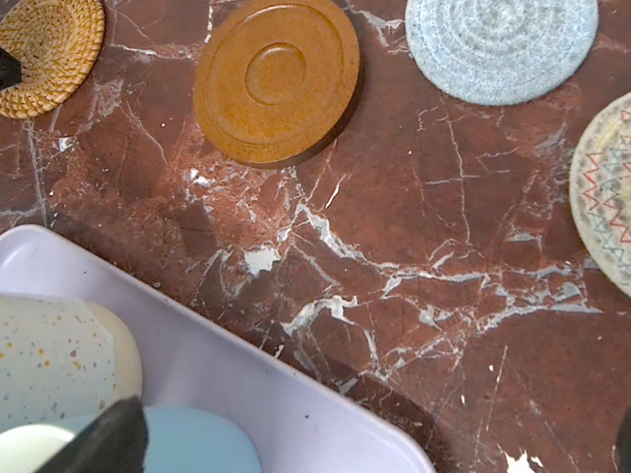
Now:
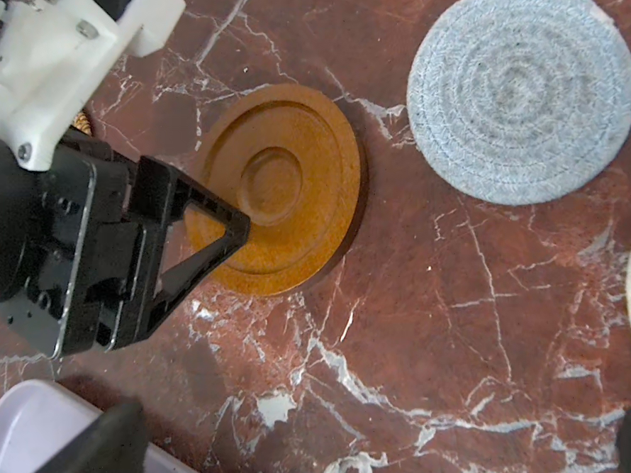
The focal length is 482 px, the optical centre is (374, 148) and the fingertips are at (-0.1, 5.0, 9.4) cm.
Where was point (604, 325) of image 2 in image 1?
[549, 202]
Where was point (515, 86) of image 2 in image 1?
[500, 10]
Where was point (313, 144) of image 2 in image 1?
[318, 42]
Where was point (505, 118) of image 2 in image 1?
[488, 35]
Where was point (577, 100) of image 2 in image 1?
[548, 25]
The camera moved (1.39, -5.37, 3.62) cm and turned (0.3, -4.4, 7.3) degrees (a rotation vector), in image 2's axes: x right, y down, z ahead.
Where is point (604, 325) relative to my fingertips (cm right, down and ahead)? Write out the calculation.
Match in image 1: (549, 202)
Lens distortion: small
Corrected for the turn = (549, 202) rotated by (-0.3, 4.4, -7.3) degrees = (598, 181)
Parallax in y = 181 - 325 = -144 px
Pixels from centre = 181 - 148 = 33 px
Depth = (focal length * move down - pixels from centre * move ahead) / parallax = (482 * (-5.37) - 33 * 3.62) / (-144) = (-2588.34 - 119.46) / (-144) = -2707.8 / (-144) = 18.8 cm
Right of the camera: about 9.0 cm
Down from the camera: about 6.5 cm
Offset = (right, down, depth) - fingertips = (9.0, 6.5, 18.8) - (-0.1, 5.0, 9.4) = (9.1, 1.5, 9.4) cm
Between the fingers? no
